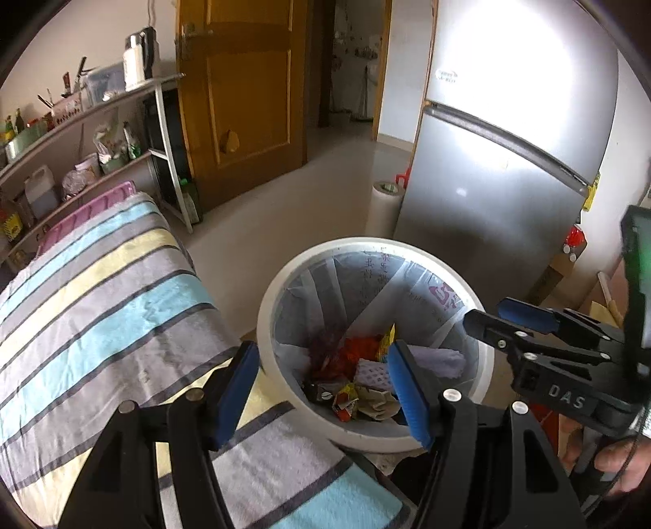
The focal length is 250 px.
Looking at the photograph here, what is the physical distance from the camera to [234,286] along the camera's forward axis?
86.4 cm

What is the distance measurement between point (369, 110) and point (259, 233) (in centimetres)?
296.7

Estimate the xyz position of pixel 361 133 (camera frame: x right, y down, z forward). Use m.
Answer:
(0.440, -1.611, 2.409)

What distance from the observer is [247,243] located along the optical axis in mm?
1021

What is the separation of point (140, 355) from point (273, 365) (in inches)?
4.27

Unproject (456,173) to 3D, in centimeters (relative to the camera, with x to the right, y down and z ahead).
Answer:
(34.2, -26.8, 52.8)

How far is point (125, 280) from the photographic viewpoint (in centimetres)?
19.4

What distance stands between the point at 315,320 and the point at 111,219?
350 mm

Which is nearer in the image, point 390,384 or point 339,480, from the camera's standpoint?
point 339,480

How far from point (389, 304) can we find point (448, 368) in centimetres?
13.2

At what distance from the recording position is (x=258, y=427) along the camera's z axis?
0.126m

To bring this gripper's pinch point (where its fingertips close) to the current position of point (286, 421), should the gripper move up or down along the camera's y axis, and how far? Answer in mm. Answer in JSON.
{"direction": "down", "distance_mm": 49}

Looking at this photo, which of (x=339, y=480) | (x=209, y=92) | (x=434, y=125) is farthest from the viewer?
(x=209, y=92)

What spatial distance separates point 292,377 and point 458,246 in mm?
618

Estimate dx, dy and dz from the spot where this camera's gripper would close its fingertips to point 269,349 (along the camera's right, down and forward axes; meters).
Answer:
(-0.044, 0.024, 0.073)

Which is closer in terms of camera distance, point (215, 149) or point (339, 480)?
point (339, 480)

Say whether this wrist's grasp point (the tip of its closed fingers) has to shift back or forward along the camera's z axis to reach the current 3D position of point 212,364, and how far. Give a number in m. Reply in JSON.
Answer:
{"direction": "forward", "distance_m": 0.021}

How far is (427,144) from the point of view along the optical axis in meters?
0.538

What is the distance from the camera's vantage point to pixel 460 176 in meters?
0.526

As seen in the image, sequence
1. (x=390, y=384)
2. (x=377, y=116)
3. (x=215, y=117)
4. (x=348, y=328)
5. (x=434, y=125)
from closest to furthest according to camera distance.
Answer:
(x=390, y=384) < (x=348, y=328) < (x=434, y=125) < (x=215, y=117) < (x=377, y=116)

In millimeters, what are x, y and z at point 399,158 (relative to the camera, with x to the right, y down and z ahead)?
(675, -1057, 1924)

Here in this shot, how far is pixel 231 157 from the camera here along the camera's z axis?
1114 millimetres

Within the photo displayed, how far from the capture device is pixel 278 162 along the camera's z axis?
1.377 meters

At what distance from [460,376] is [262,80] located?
1.409 metres

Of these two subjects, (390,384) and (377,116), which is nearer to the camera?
(390,384)

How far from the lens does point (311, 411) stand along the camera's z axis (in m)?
0.169

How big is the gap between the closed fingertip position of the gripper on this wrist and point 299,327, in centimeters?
18.7
